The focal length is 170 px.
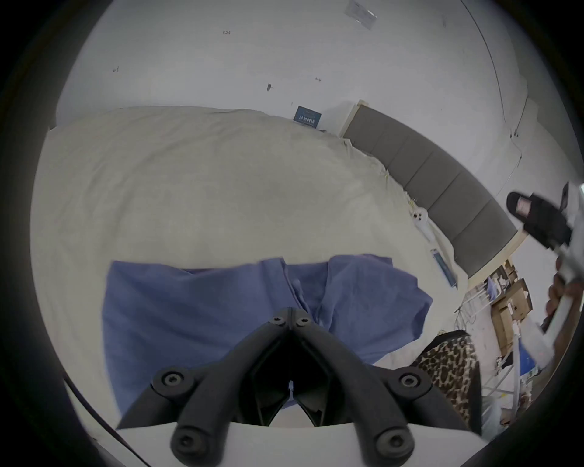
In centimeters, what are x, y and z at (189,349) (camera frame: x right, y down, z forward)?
(-10.1, 11.4, 12.4)

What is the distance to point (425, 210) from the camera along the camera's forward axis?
0.500 meters

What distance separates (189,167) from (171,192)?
0.269ft

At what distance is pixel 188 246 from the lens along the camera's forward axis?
0.195 metres

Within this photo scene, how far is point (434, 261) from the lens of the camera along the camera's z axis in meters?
0.431

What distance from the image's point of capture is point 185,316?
0.468ft

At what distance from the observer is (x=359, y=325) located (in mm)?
196

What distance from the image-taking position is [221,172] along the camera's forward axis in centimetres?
30.8

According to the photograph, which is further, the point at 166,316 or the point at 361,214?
the point at 361,214

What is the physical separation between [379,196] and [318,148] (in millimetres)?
307

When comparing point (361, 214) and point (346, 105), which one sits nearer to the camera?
point (361, 214)

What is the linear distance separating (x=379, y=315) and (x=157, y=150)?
21.16 inches

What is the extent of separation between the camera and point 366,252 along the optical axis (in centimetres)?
32.3

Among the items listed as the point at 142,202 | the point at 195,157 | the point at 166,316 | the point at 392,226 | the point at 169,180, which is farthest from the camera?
the point at 392,226

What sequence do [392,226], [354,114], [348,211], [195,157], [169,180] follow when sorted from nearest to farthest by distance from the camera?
[169,180]
[195,157]
[348,211]
[392,226]
[354,114]

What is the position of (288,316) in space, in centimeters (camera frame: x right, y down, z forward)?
(-0.2, 4.9, 9.5)

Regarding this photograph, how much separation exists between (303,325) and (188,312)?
0.134m

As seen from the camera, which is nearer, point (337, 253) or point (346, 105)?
point (337, 253)

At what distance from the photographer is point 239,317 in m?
0.164

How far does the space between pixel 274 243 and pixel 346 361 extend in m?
0.207

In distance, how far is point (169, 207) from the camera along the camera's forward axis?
0.214 meters

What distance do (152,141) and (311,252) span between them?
467 mm

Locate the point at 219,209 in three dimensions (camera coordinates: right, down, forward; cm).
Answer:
(-11.3, -3.8, 25.1)
